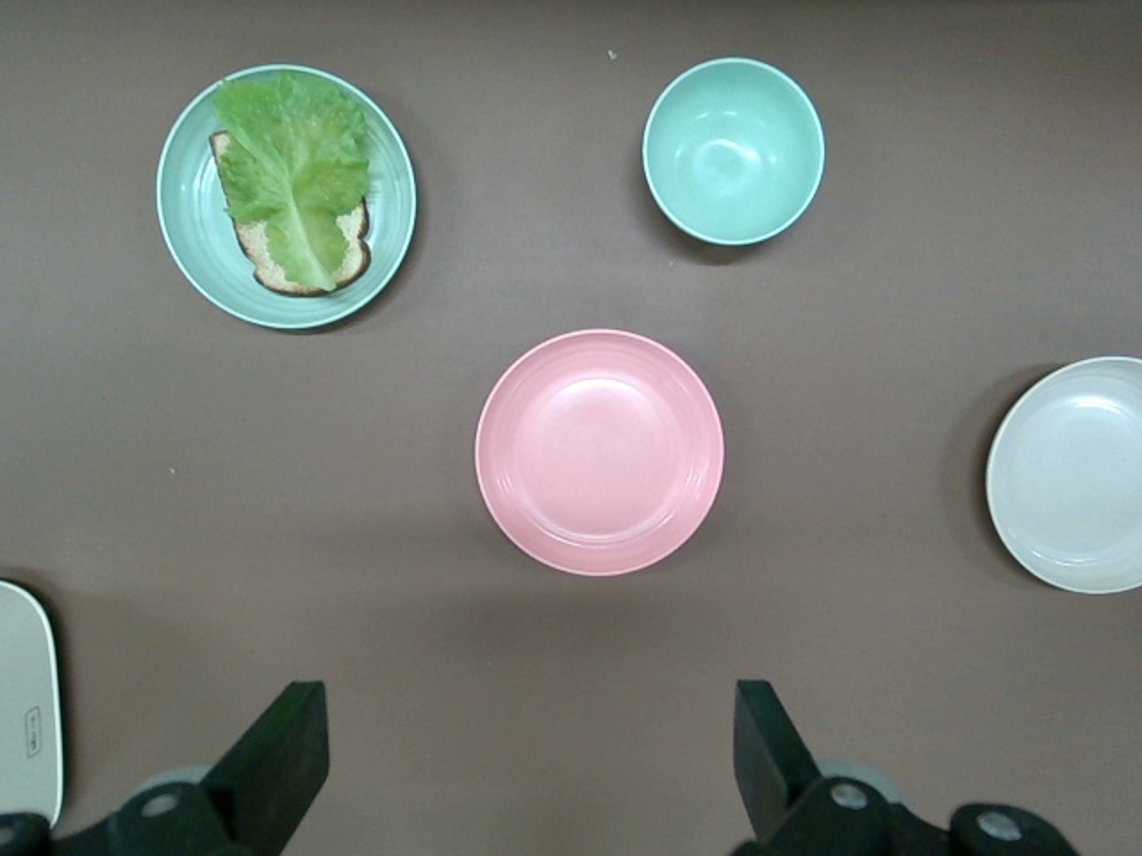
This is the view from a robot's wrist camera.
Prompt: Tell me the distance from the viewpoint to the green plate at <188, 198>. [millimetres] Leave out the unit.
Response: 539

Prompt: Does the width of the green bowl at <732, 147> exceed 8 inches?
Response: No

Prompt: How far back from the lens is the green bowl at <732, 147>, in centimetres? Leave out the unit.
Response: 54.5

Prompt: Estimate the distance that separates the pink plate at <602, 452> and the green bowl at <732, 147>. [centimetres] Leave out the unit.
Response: 26.4

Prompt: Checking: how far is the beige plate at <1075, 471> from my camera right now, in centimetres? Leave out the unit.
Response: 57.0

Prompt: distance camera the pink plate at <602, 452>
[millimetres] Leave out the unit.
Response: 573

